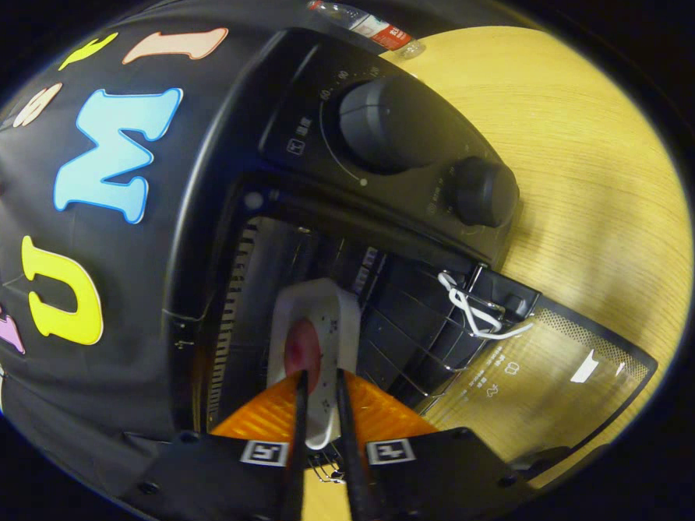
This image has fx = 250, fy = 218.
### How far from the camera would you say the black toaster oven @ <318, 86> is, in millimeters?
Somewhere near 66 millimeters.

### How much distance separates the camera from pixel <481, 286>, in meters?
That's 0.142 meters.

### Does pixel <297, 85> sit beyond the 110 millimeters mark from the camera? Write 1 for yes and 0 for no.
0

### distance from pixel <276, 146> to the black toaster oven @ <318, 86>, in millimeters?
My estimate is 32 millimeters.

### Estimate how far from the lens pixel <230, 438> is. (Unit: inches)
Close to 2.2 inches.

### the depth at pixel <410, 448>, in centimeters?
About 5.6 centimeters from the camera.

